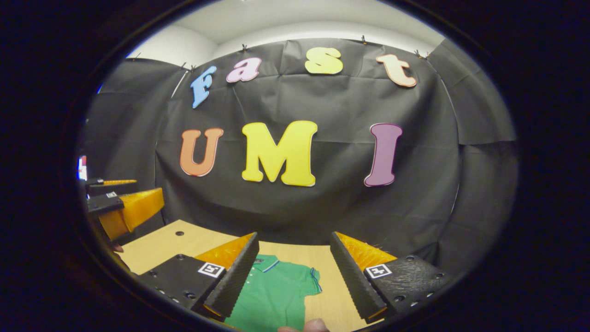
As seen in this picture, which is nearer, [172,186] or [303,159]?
[303,159]

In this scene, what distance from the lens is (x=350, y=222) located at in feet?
2.080

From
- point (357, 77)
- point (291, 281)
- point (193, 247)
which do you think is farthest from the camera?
point (357, 77)

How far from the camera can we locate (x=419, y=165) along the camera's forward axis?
0.518 m

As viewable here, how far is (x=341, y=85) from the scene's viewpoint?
1.904ft

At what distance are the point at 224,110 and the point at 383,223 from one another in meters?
1.071

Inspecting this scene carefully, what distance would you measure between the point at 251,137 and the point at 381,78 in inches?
30.27

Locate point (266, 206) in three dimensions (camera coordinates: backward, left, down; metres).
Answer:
(-0.664, 0.138, 0.191)

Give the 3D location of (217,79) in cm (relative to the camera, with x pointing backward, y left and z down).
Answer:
(-68.2, 51.9, -68.5)

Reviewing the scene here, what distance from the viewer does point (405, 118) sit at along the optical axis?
1.683 ft

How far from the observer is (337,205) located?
62.8 centimetres

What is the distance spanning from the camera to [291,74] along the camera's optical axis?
61.6cm

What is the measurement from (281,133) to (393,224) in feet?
2.449

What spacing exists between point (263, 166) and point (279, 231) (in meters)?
0.382

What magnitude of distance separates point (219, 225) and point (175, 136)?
28.34 inches

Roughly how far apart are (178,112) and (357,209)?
1319 mm

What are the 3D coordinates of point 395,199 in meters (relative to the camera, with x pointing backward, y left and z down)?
(-0.565, -0.469, 0.154)

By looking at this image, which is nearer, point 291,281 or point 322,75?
point 291,281

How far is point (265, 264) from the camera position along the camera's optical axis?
468 mm

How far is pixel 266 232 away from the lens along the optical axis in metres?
0.699

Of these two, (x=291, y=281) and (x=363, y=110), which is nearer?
(x=291, y=281)

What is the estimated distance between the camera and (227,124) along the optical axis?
67.8cm

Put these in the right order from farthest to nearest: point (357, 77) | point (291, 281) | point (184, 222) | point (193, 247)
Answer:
point (184, 222) → point (357, 77) → point (193, 247) → point (291, 281)
